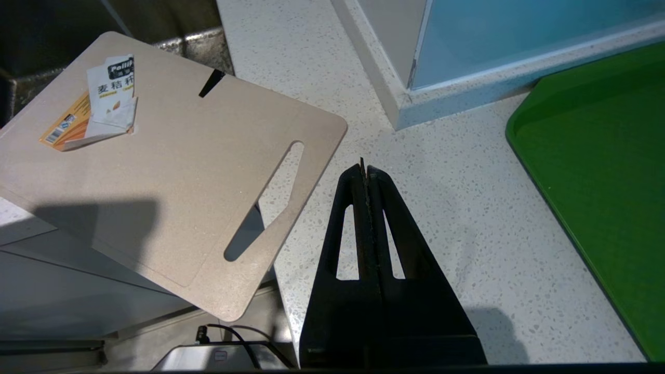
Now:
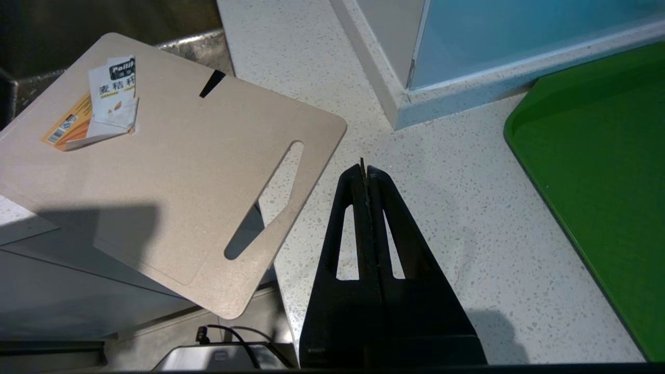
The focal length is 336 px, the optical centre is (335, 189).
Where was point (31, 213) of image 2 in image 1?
[29, 214]
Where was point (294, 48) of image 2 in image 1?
[294, 47]
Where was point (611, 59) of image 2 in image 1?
[614, 59]
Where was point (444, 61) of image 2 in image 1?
[446, 60]
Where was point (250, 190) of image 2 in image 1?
[249, 191]
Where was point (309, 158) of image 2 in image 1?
[309, 158]
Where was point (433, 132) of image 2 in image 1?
[434, 133]
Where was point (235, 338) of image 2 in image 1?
[234, 338]
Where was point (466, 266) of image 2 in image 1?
[467, 268]
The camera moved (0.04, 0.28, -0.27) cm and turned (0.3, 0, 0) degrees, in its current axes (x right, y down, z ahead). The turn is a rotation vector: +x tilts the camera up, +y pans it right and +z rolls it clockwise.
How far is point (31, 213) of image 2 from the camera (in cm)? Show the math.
Same point in image 1: (29, 214)
Lens distortion: too large to triangulate
Depth: about 35.5 cm
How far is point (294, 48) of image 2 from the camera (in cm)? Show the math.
Same point in image 1: (294, 47)
Lens distortion: small
With the camera's turn undone = (294, 47) rotated by (-0.3, 0, 0) degrees = (294, 49)
Parallax in y = 49 - 48 = 1 px, too small to triangulate
Depth: about 44.3 cm
